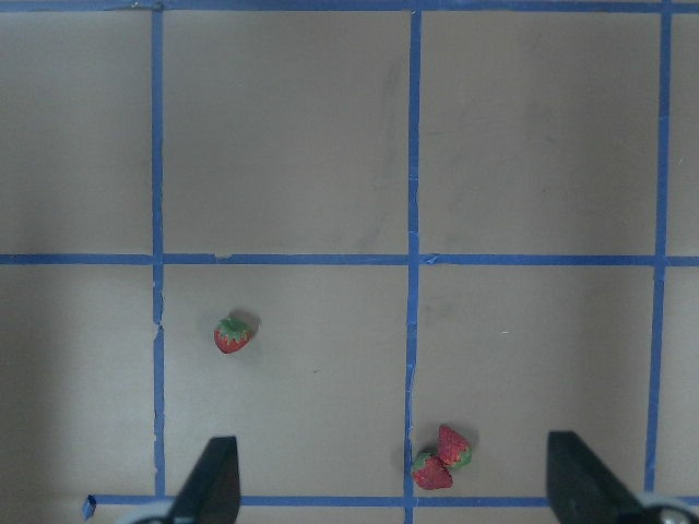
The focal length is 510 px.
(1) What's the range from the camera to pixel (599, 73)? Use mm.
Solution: Somewhere near 476 mm.
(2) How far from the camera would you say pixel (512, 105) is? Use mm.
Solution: Depth: 478 mm.
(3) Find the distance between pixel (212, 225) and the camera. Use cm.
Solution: 48.2 cm or so.
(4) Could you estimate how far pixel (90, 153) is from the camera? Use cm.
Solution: The depth is 47.9 cm.
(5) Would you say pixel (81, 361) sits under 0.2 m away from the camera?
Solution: no
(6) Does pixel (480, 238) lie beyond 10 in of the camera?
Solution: yes
